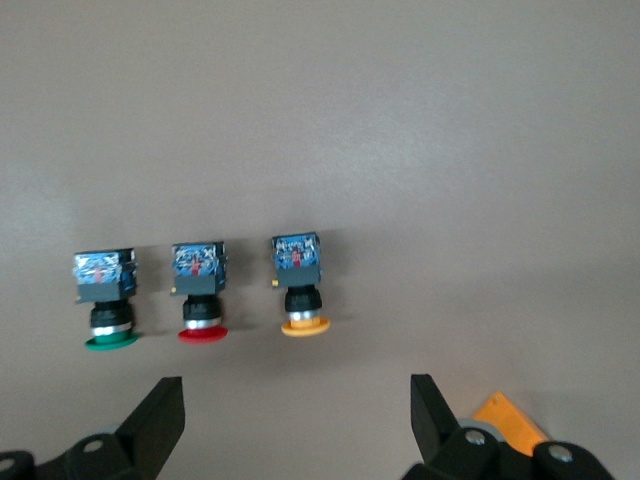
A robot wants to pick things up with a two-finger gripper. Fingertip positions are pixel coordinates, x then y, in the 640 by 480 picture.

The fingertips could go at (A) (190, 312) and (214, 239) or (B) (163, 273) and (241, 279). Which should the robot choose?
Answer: B

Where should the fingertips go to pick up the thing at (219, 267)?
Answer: [[168, 266], [238, 265]]

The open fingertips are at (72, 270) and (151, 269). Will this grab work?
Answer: Yes

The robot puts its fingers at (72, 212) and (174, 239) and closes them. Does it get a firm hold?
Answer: No

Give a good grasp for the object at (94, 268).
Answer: [[61, 254], [161, 286]]

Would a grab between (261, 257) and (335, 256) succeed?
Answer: Yes

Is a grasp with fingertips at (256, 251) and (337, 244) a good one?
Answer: Yes

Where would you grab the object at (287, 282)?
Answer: [[263, 261], [333, 253]]

